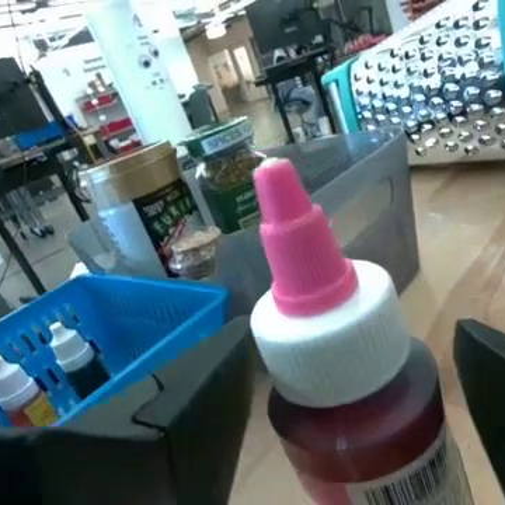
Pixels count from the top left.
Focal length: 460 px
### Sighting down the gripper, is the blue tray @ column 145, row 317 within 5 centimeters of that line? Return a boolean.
False

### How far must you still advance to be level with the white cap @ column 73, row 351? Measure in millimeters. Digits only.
111

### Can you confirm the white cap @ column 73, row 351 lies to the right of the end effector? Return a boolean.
False

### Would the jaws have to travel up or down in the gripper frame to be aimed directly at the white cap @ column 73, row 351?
down

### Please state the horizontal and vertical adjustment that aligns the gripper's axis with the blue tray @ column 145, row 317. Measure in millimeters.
left 104; down 61

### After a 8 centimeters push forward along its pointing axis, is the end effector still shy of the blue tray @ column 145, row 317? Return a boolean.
True

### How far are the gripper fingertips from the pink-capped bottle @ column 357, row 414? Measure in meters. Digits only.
0.03

